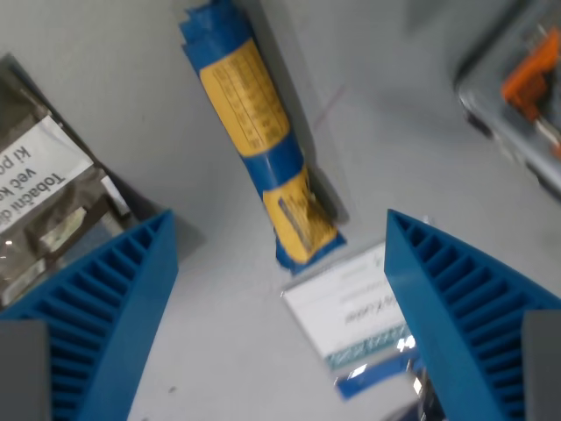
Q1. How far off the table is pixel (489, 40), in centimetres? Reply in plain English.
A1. It's 0.0 cm up.

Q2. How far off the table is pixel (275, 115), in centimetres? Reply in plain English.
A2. Its height is 3.0 cm.

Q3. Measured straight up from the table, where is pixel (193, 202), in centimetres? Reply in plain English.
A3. Its height is 0.0 cm.

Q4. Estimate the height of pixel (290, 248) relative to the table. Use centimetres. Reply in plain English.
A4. It's 2.9 cm up.

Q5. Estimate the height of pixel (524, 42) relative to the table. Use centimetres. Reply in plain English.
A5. Its height is 1.9 cm.

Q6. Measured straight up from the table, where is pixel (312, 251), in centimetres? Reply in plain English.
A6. It's 2.9 cm up.

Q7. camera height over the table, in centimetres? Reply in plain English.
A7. It's 29.8 cm up.

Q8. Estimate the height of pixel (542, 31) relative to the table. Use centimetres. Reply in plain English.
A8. Its height is 2.0 cm.

